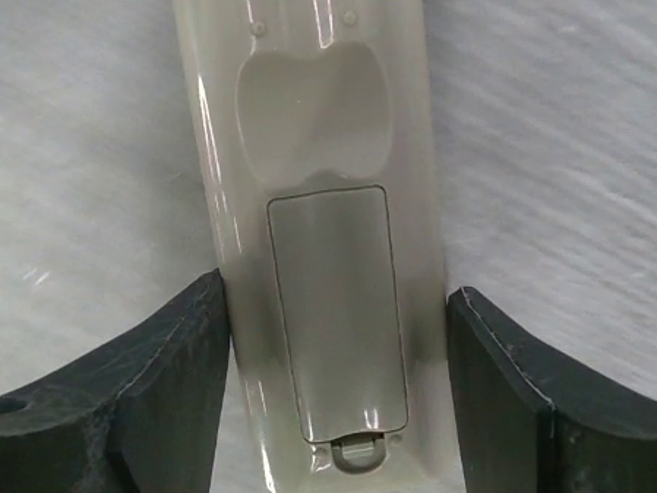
[request] What distance separates the point at x=324, y=186 from the camera, in cm?
[reply] 12.9
[request] Camera distance of the point at x=564, y=35, in cm?
[reply] 14.5
[request] Find the depth of the point at x=468, y=10. (Unit: cm)
[reply] 14.3
[request] Which one is closer up, the point at x=343, y=233 or the point at x=628, y=359?
[reply] point at x=343, y=233
[request] The point at x=482, y=274 — depth, in cm?
[reply] 16.0
[request] What's the 3D distance the point at x=628, y=359 to the point at x=148, y=12, in cm?
[reply] 14.9
[request] depth from camera for the point at x=148, y=12
(Unit: cm)
[reply] 13.9
[request] Calculate the distance from the point at x=482, y=274 to the point at x=343, y=233. (Unit: cm)
[reply] 4.7
